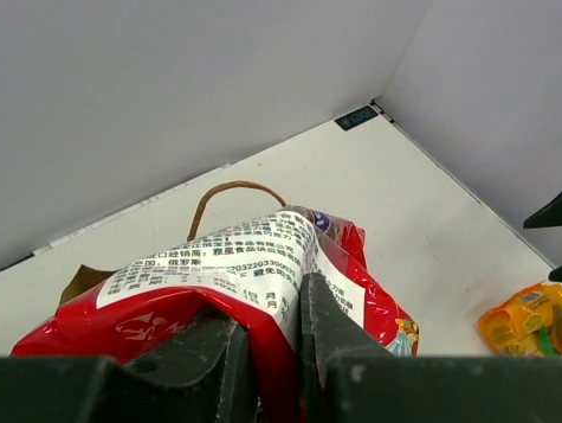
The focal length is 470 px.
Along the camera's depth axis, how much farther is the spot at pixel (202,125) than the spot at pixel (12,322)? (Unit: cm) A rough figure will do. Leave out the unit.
12

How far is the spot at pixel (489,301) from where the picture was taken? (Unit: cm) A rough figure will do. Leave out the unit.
74

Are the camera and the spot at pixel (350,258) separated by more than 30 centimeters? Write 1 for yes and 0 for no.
0

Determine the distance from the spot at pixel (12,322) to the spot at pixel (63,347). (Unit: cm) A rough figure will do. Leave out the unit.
52

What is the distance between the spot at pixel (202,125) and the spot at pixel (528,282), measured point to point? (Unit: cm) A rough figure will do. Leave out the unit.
60

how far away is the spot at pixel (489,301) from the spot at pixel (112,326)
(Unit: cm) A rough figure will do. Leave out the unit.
74

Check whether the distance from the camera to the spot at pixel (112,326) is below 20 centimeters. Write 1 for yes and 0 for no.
1

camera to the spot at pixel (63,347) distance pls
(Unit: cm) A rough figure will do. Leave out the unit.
11

